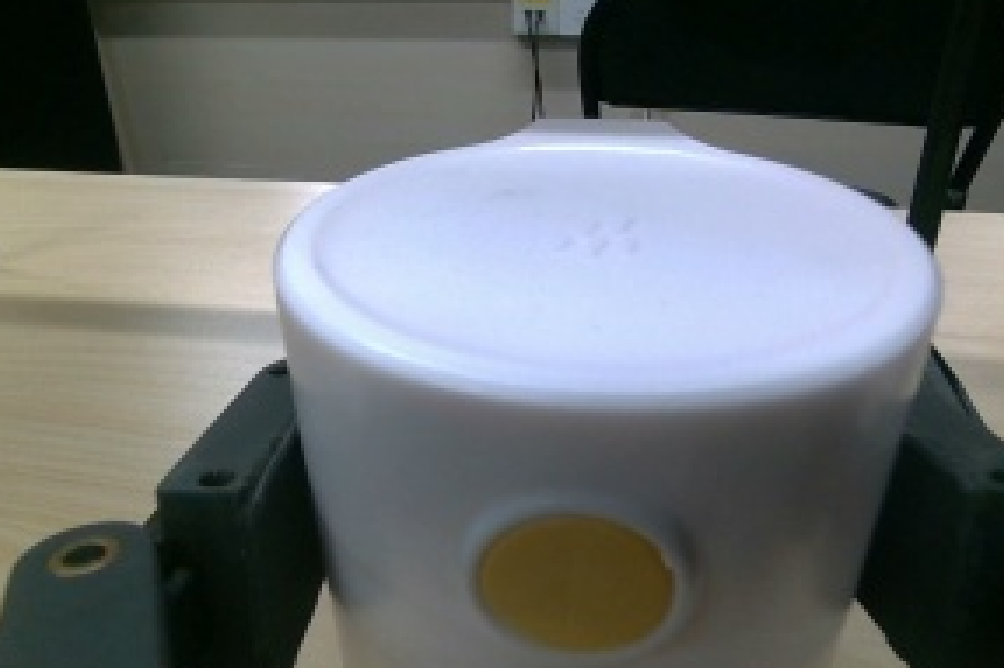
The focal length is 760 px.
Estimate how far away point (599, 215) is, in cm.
7.6
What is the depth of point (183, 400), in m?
0.292
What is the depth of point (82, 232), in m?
0.449
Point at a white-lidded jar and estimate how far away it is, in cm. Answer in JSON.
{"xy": [606, 313], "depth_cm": 6.1}
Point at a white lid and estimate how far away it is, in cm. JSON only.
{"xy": [592, 260], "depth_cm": 6.8}
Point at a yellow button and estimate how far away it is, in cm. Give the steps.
Position in the image: (575, 585)
Edges: (477, 582), (673, 582)
Span in the image = 673 − 477 = 196 px
Actual span ≈ 1.6 cm
Depth = focal length × actual span / span in the image = 760 × 1.6 / 196 = 6.2 cm
